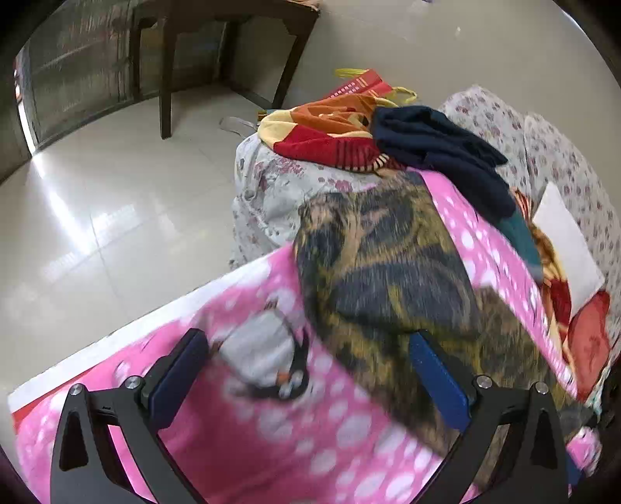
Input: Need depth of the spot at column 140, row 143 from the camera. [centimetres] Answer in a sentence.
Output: In this image, the depth of the spot at column 140, row 143 is roughly 103.0 cm.
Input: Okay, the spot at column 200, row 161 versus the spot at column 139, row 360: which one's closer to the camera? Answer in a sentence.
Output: Looking at the spot at column 200, row 161 and the spot at column 139, row 360, the camera sits closer to the spot at column 139, row 360.
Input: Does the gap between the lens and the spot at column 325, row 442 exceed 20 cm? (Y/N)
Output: N
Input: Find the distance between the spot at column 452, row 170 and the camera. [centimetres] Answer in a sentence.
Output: From where the picture was taken, the spot at column 452, row 170 is about 28.3 cm away.
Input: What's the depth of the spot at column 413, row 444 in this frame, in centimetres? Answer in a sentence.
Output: The range from the camera to the spot at column 413, row 444 is 11.2 cm.
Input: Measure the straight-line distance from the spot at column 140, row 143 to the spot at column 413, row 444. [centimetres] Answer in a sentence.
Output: The segment joining the spot at column 140, row 143 and the spot at column 413, row 444 has a length of 162.4 cm.
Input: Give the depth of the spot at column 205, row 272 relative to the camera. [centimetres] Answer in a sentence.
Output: From the viewpoint of this photo, the spot at column 205, row 272 is 79.4 cm away.
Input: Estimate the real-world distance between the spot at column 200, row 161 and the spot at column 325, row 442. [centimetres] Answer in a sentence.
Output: The distance of the spot at column 200, row 161 from the spot at column 325, row 442 is about 128.3 cm.
